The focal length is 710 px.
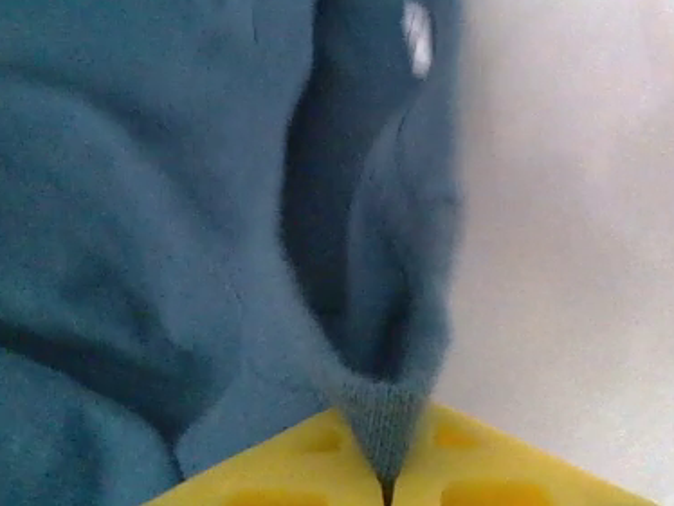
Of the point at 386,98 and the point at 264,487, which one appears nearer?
the point at 264,487

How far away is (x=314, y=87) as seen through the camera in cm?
20.7

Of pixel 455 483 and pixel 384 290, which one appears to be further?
pixel 384 290

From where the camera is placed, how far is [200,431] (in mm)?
210

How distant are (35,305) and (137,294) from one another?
0.031m

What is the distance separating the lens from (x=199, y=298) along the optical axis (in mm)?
210

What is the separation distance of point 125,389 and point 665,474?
15.5 centimetres

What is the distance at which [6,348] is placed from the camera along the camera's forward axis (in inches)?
8.67

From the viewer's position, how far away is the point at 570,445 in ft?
0.660

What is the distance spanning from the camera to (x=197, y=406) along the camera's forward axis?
21.2cm

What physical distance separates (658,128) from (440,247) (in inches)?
2.71

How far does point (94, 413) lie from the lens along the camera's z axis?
213 millimetres

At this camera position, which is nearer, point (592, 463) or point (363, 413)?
point (363, 413)

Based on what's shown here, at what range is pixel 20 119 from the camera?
221mm

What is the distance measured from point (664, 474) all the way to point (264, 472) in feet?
0.518

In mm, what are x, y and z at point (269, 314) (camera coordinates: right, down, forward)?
(-19, 17, 203)

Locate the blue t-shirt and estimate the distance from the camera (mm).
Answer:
[76, 162], 218 mm

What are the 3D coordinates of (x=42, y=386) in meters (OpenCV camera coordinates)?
(-0.085, 0.038, 0.215)
